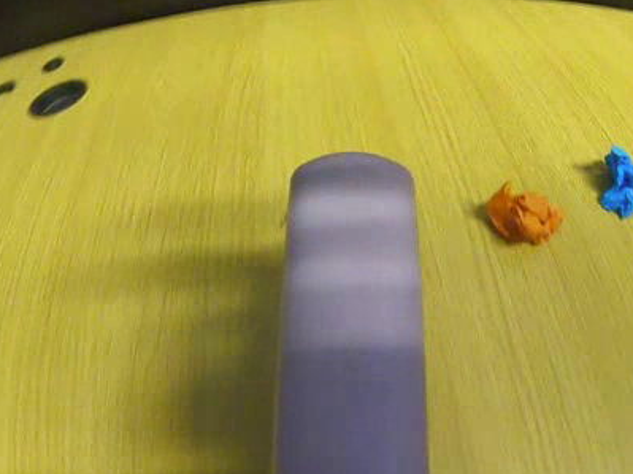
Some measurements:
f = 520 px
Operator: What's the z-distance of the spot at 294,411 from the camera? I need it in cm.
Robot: Approximately 10.8 cm
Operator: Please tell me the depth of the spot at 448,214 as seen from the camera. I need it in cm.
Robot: Approximately 26.4 cm
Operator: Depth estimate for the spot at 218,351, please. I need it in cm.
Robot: Approximately 21.8 cm
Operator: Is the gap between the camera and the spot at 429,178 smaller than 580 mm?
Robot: Yep
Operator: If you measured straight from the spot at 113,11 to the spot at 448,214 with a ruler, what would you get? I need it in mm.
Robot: Approximately 383 mm
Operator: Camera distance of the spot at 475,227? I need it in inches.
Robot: Approximately 10.1 in
